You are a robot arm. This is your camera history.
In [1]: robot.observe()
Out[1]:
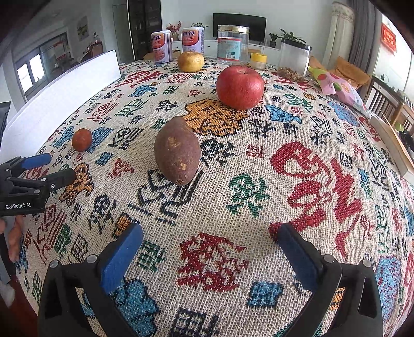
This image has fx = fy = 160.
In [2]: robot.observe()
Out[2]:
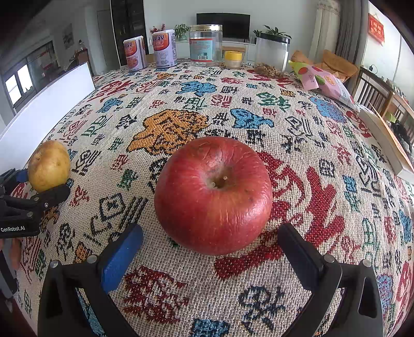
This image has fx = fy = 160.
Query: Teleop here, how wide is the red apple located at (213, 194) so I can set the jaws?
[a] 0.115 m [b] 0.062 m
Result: [b] 0.062 m
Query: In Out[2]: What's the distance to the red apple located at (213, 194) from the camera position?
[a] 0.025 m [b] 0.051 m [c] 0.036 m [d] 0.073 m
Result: [d] 0.073 m
